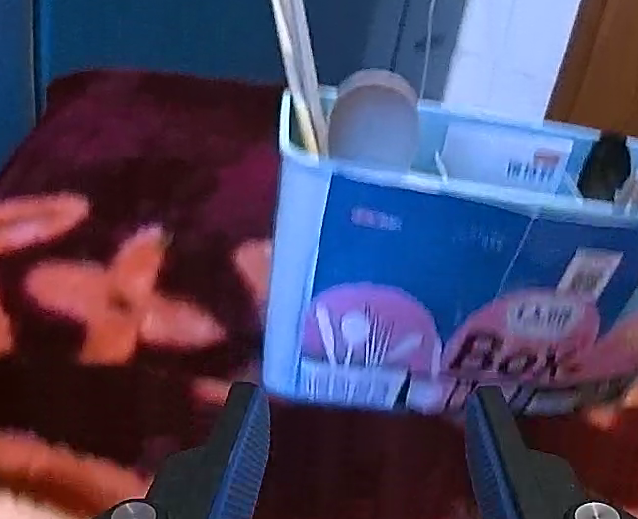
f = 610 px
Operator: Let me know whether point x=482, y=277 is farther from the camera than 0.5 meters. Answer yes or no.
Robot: no
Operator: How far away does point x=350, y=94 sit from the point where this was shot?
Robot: 16.7 centimeters
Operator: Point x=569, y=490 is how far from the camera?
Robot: 8.2 centimeters
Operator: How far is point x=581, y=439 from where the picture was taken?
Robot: 25.2 centimeters
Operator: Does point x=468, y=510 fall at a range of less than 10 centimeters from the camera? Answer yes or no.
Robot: no
